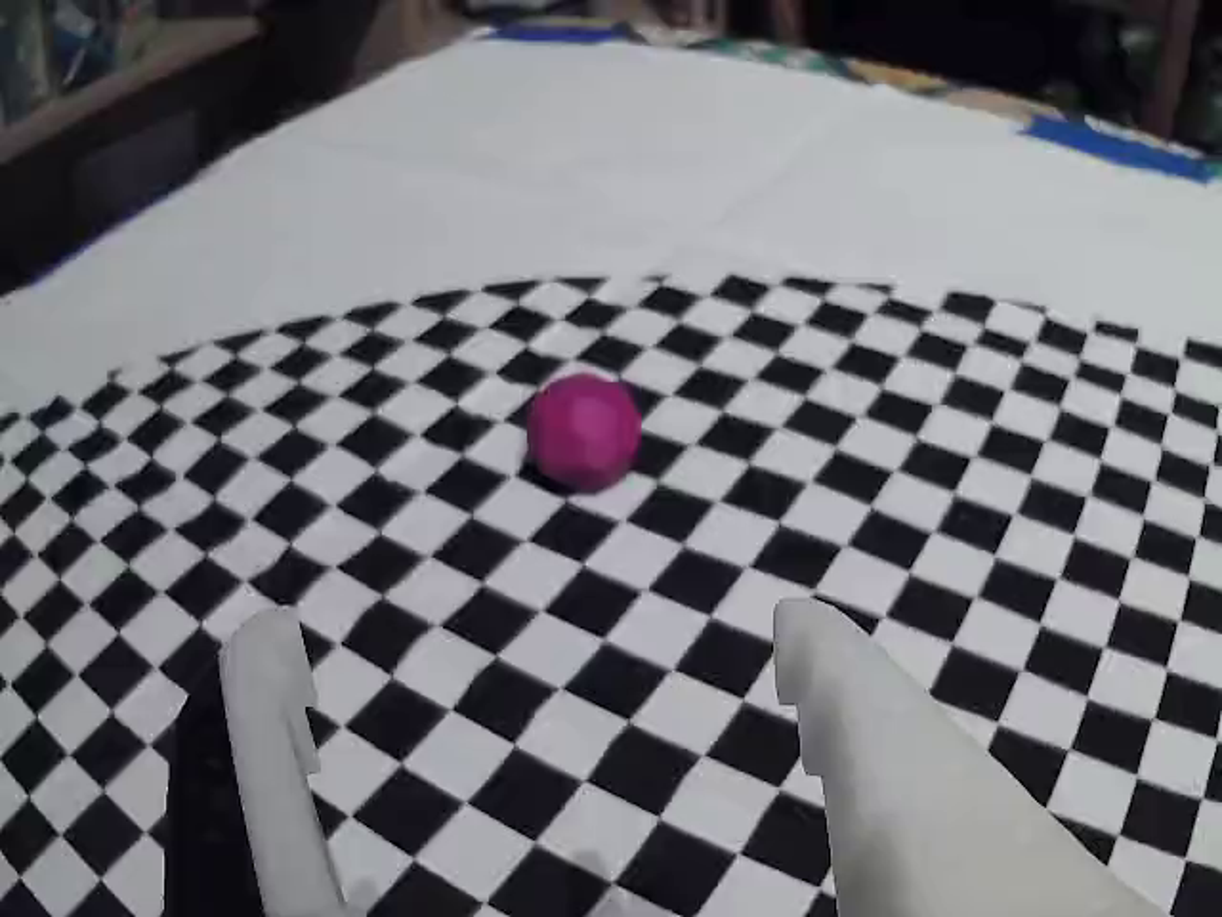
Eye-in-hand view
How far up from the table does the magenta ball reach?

It's 31mm tall.

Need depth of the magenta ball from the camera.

About 297mm from the camera.

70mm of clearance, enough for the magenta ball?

Yes.

